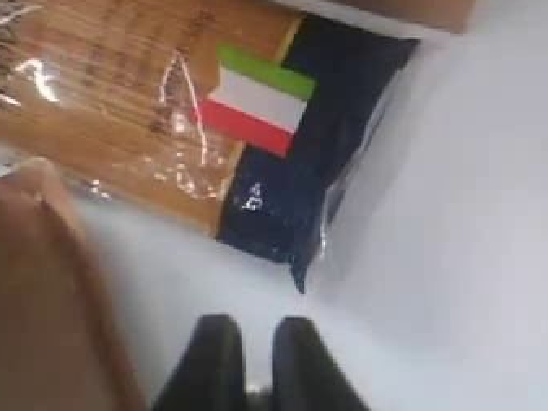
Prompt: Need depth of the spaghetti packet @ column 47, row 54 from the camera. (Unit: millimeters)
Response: 273 millimeters

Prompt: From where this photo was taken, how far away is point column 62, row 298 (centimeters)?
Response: 26.1 centimeters

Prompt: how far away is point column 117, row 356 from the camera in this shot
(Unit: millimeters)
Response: 274 millimeters

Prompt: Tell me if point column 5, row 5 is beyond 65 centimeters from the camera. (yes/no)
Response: no

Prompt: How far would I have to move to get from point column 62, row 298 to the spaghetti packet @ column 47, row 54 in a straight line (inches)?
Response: 3.3 inches

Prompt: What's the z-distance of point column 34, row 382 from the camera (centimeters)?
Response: 22.9 centimeters

